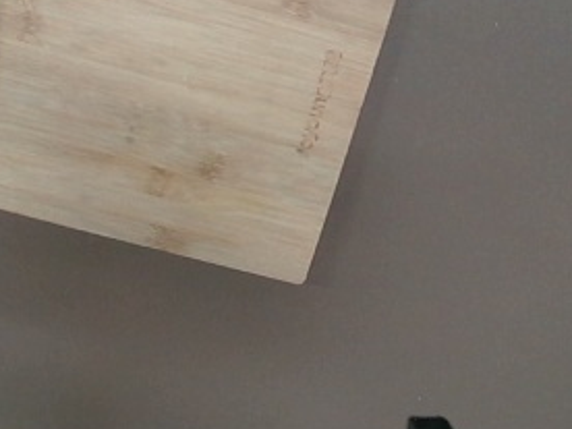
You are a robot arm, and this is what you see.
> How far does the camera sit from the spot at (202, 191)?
20.1 in
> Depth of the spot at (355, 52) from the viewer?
19.2 in
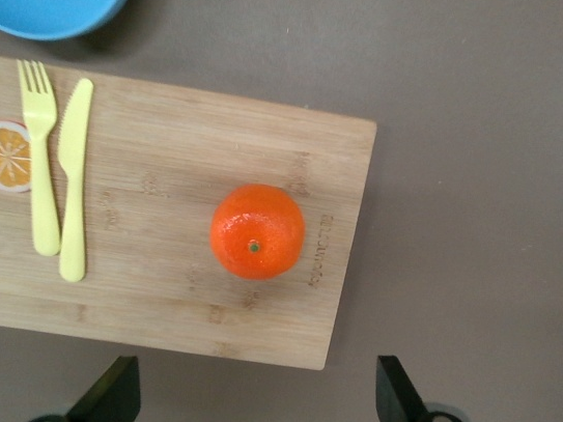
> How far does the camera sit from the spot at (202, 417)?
16.0 in
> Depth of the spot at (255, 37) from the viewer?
12.6 in
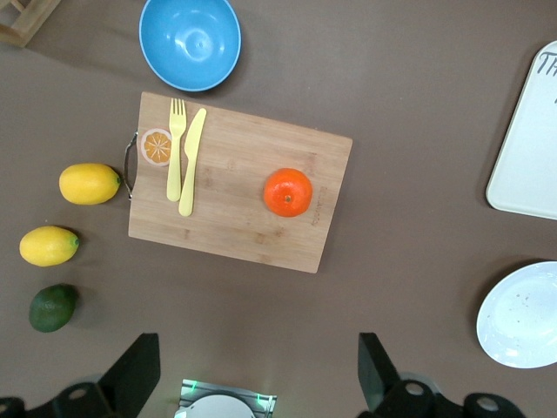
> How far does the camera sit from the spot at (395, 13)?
19.1 in
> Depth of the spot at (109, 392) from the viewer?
4.4 in
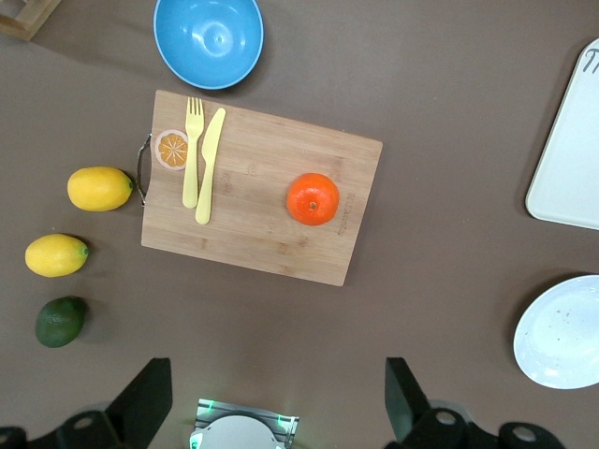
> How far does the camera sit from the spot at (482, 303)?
24.4 in
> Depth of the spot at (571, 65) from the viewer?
20.0 in
